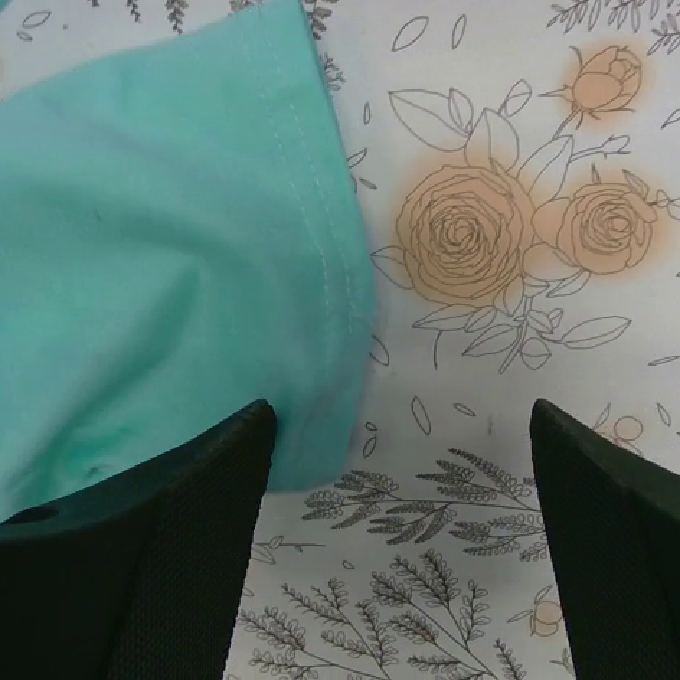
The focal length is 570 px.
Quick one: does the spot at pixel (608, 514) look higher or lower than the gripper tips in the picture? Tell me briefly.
In the picture, the spot at pixel (608, 514) appears lower than the gripper tips.
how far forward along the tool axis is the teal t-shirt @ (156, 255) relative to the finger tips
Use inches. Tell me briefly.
1.5 inches or so.
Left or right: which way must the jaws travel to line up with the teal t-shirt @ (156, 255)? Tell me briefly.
Left, as far as I can tell.
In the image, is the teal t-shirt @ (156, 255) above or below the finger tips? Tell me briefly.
The teal t-shirt @ (156, 255) appears above the finger tips in the image.
